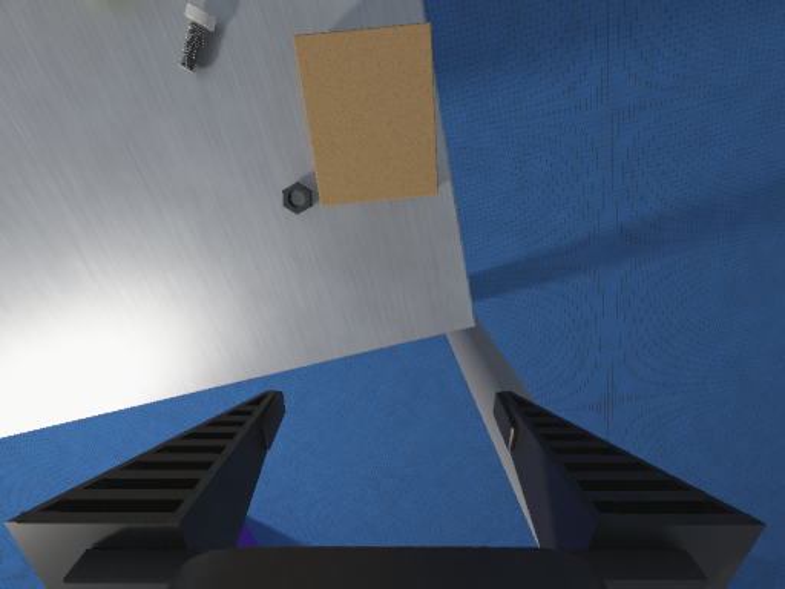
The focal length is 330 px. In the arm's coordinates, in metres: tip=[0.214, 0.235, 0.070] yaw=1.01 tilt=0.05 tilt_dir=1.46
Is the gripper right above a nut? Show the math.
Nut: pixel (289, 201)
Going straight down, the gripper lands at: (381, 272)
Gap right in the picture ≈ -0.068 m
Gap up in the picture ≈ 0.056 m
Picture right, in the arm's axes = (cos(yaw), sin(yaw)) = (cos(1.01), sin(1.01)) = (0.532, 0.847)
Picture up, in the arm's axes = (-sin(yaw), cos(yaw)) = (-0.847, 0.532)
Move = gap right × picture right + gap up × picture up = -0.068 × (0.532, 0.847) + 0.056 × (-0.847, 0.532) = (-0.084, -0.028) m
Goal = tip + move = (0.214, 0.235) + (-0.084, -0.028) = (0.130, 0.207) m
Length of the move = √((-0.084)² + (-0.028)²) = 0.089 m
Lined up (within 0.02 m)? 0.089 ≥ 0.02, so no
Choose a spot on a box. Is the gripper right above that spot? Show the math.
Box: pixel (370, 112)
Going straight down, the gripper lands at: (381, 272)
Gap right in the picture ≈ -0.008 m
Gap up in the picture ≈ 0.112 m
Picture right, in the arm's axes = (cos(yaw), sin(yaw)) = (cos(1.01), sin(1.01)) = (0.532, 0.847)
Picture up, in the arm's axes = (-sin(yaw), cos(yaw)) = (-0.847, 0.532)
Move = gap right × picture right + gap up × picture up = -0.008 × (0.532, 0.847) + 0.112 × (-0.847, 0.532) = (-0.099, 0.053) m
Goal = tip + move = (0.214, 0.235) + (-0.099, 0.053) = (0.115, 0.288) m
Length of the move = √((-0.099)² + 0.053²) = 0.112 m
Lined up (within 0.02 m)? 0.112 ≥ 0.02, so no
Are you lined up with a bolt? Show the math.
Bolt: pixel (195, 36)
Going straight down, the gripper lands at: (381, 272)
Gap right in the picture ≈ -0.114 m
Gap up in the picture ≈ 0.154 m
Picture right, in the arm's axes = (cos(yaw), sin(yaw)) = (cos(1.01), sin(1.01)) = (0.532, 0.847)
Picture up, in the arm's axes = (-sin(yaw), cos(yaw)) = (-0.847, 0.532)
Move = gap right × picture right + gap up × picture up = -0.114 × (0.532, 0.847) + 0.154 × (-0.847, 0.532) = (-0.191, -0.015) m
Goal = tip + move = (0.214, 0.235) + (-0.191, -0.015) = (0.023, 0.220) m
Length of the move = √((-0.191)² + (-0.015)²) = 0.192 m
Lined up (within 0.02 m)? 0.192 ≥ 0.02, so no
